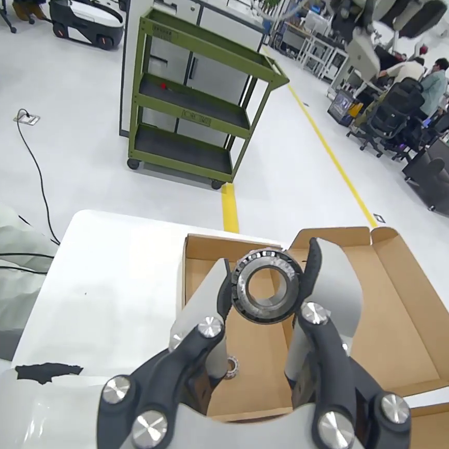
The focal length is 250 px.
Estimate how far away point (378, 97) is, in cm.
301.3
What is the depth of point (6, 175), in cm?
112.3
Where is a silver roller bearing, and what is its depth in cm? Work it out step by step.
Position in the image: (274, 309)
Opposite edges: (260, 323), (270, 248)
Size in the image = √((270 - 260)² + (323 - 248)²) = 76 px
Physical size ≈ 3.8 cm
Distance = focal length × physical size / size in the image = 250 × 3.8 / 76 = 12.5 cm
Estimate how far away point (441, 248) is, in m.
2.484
